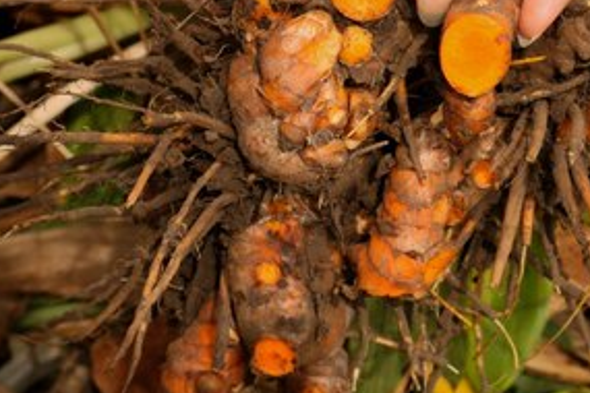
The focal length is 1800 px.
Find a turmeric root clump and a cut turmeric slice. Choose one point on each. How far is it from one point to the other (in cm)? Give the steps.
Turmeric root clump: pixel (282, 284), depth ≈ 74.9 cm
Cut turmeric slice: pixel (481, 29), depth ≈ 70.9 cm
Difference across the image ≈ 13.4 cm
Depth difference = 74.9 - 70.9 = 4.0 cm
Total distance = sqrt(difference across the image^2 + depth difference^2) = sqrt(13.4^2 + 4.0^2) = 14.0 cm
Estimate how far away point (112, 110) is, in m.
0.91
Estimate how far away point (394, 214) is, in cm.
74.6
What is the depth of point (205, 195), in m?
0.77
